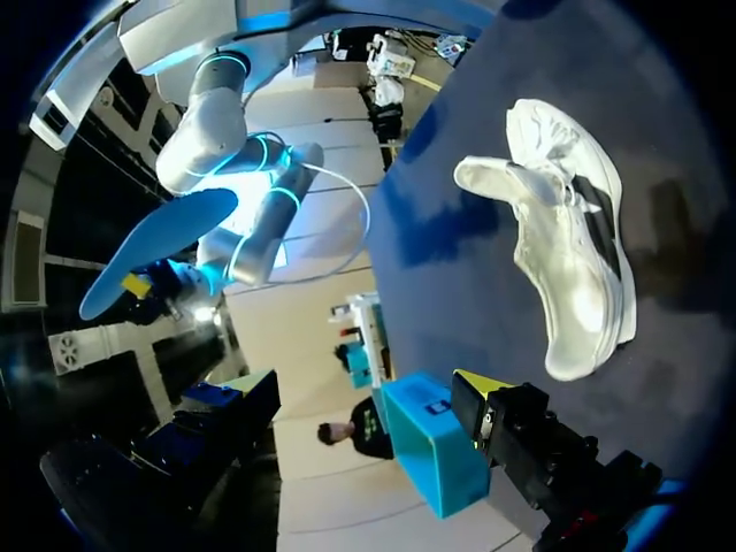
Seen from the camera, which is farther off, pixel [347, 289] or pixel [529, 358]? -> pixel [347, 289]
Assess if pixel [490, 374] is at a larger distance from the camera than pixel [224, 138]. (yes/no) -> Yes
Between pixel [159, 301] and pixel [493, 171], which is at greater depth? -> pixel [159, 301]
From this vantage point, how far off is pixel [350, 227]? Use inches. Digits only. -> 90.3
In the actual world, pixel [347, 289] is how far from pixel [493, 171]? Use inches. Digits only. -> 88.6
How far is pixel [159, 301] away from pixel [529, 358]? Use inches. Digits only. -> 22.3
